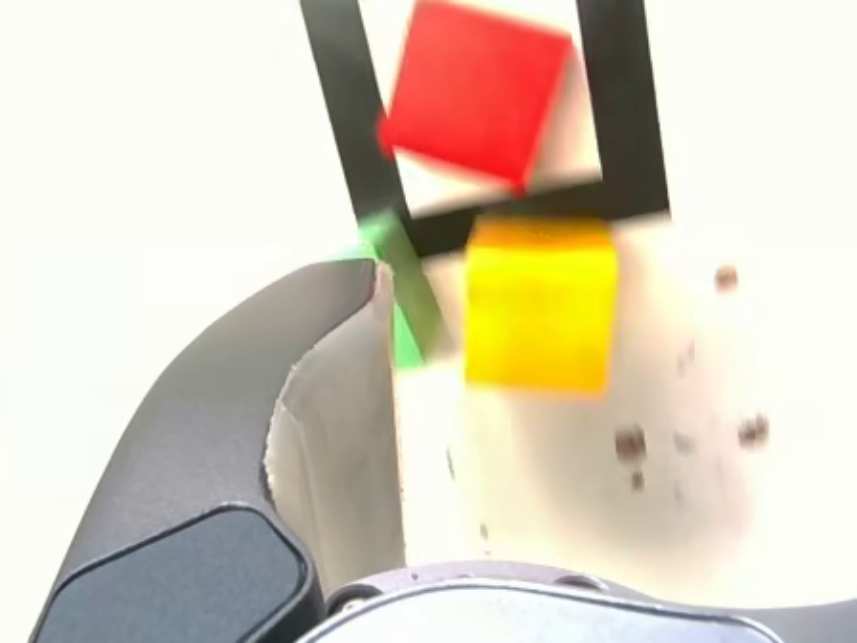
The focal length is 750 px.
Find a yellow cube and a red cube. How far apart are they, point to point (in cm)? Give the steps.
Yellow cube: pixel (542, 301), depth ≈ 20.4 cm
Red cube: pixel (477, 88), depth ≈ 18.8 cm
Offset in the image plane ≈ 5.6 cm
Depth offset = 20.4 - 18.8 = 1.6 cm
Total distance = √(offset in the image plane² + depth offset²) = √(5.6² + 1.6²) = 5.8 cm
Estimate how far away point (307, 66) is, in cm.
23.3
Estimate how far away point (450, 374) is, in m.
0.263
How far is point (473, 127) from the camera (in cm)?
19.1
